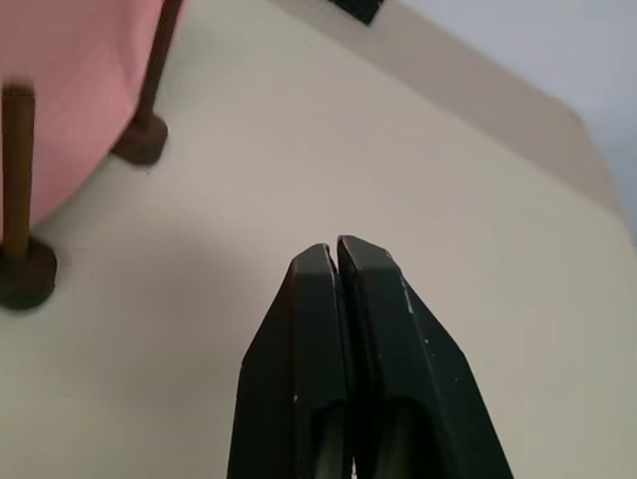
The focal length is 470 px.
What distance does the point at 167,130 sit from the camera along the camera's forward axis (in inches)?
8.80

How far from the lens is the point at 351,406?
6.3 centimetres

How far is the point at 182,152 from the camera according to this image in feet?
0.744

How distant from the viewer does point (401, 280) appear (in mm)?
75

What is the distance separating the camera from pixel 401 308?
0.070 metres

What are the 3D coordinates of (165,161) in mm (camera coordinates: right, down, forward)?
(-73, -37, 217)

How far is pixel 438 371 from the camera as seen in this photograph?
66 millimetres

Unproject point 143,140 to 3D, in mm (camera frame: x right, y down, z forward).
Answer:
(-80, -45, 207)

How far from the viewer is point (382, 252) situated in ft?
0.274

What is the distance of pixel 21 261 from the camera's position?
0.515 feet

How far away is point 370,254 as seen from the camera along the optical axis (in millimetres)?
82

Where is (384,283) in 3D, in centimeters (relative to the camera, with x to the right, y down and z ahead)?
(1.0, 0.7, 7.5)

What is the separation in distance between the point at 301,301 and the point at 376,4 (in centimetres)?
48.2
